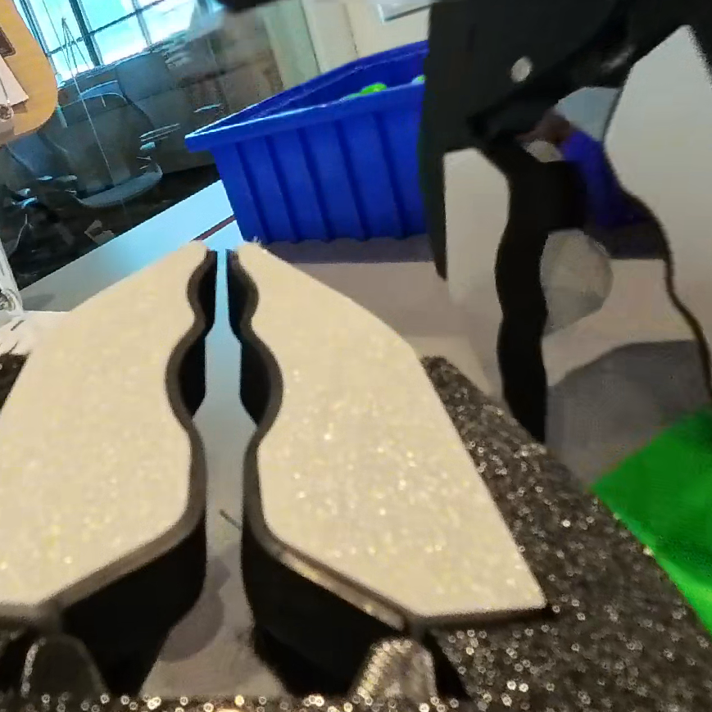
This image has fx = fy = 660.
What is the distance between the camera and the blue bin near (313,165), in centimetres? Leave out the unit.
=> 47
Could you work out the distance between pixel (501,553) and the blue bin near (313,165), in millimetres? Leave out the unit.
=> 428
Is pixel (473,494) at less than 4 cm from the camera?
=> nope
